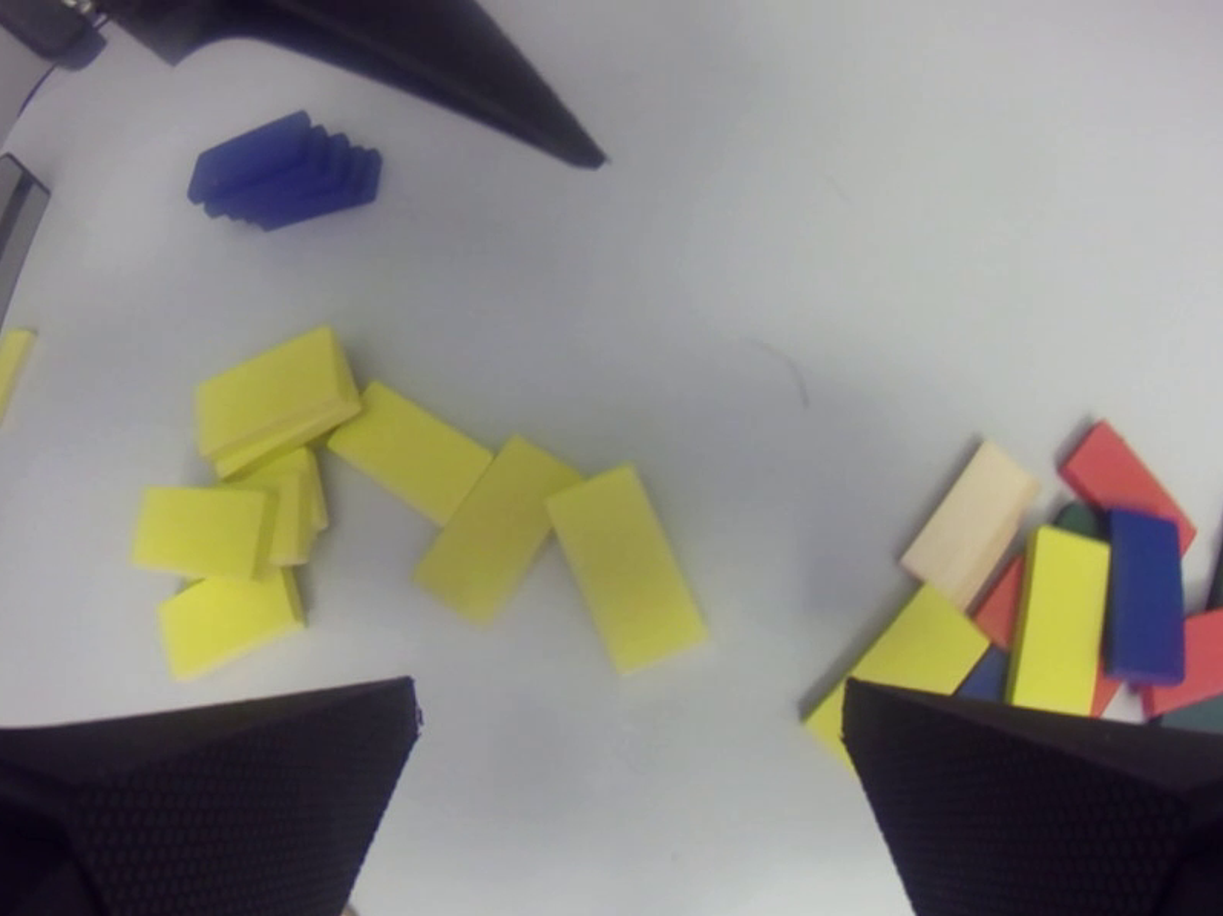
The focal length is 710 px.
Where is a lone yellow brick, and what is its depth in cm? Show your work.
Location: (622, 569)
Edges: (585, 479), (664, 657)
Span in pixels = sqrt((664 - 585)^2 + (657 - 479)^2) = 195 px
Real span ≈ 4.2 cm
Distance from the camera = focal length * real span / span in pixels = 710 * 4.2 / 195 = 15.3 cm
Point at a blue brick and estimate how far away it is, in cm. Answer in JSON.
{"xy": [1144, 596], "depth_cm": 12.9}
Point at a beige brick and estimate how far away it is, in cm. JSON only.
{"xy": [972, 524], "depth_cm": 14.9}
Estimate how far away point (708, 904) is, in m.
0.14
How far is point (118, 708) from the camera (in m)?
0.15
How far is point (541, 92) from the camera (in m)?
0.10
